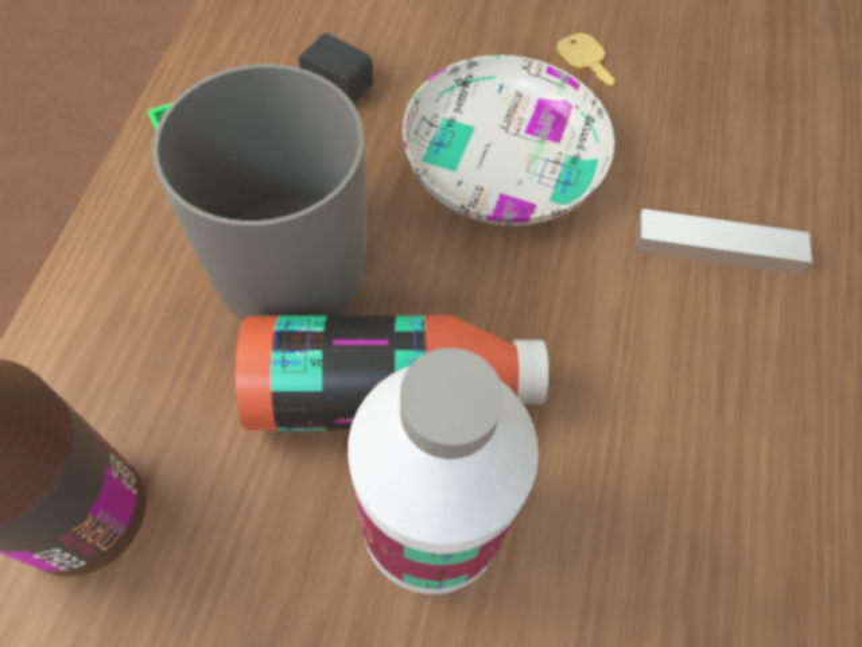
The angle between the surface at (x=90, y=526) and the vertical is 0 deg.
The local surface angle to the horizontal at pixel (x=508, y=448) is 57 deg.
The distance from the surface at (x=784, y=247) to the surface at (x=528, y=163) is 149mm.
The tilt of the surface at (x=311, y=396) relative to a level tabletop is 47 deg.
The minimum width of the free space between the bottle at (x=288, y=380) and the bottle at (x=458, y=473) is 4mm.
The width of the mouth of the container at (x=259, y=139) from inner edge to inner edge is 85mm.
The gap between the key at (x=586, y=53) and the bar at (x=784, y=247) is 104mm.
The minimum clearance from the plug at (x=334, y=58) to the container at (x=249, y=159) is 63mm.
